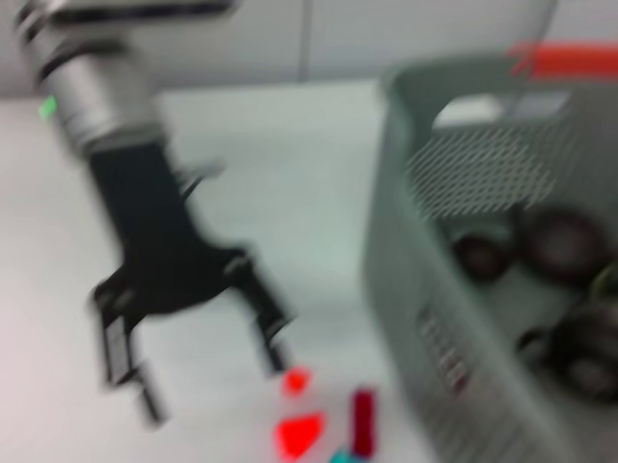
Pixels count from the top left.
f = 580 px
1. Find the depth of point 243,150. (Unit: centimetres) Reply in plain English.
The camera is 62.6 centimetres from point 243,150.
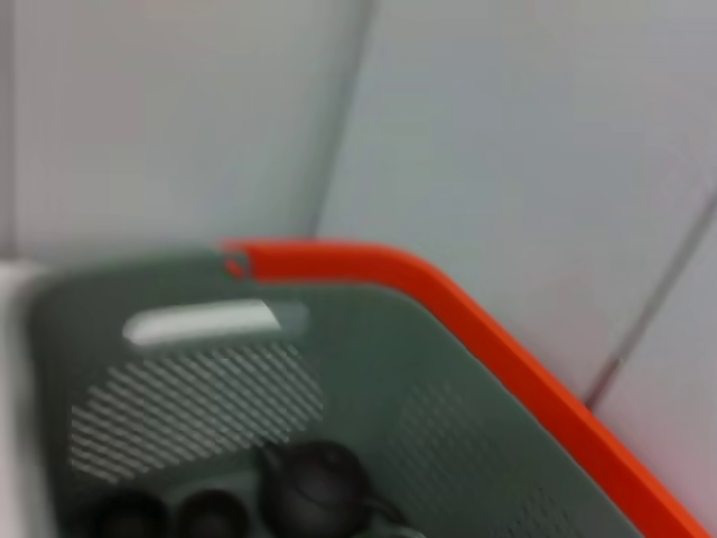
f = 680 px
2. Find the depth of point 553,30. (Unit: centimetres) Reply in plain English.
The camera is 44.8 centimetres from point 553,30.
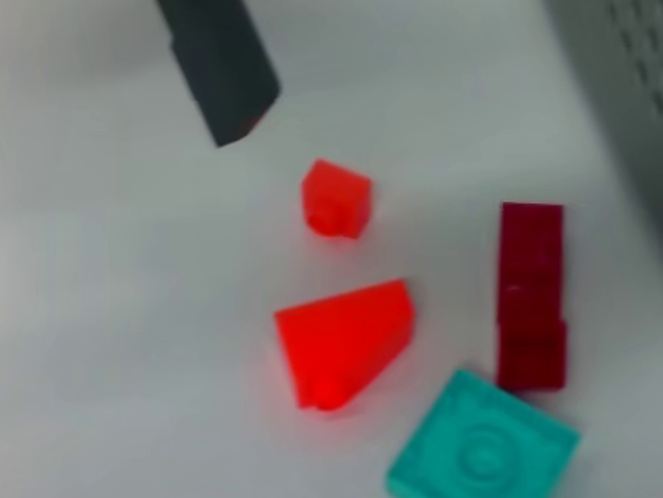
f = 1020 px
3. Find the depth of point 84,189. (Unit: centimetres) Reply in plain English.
The camera is 27.6 centimetres from point 84,189.
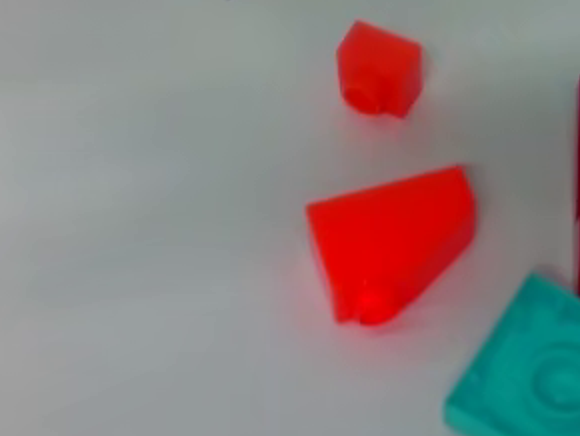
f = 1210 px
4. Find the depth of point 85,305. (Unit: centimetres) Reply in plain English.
The camera is 24.1 centimetres from point 85,305.
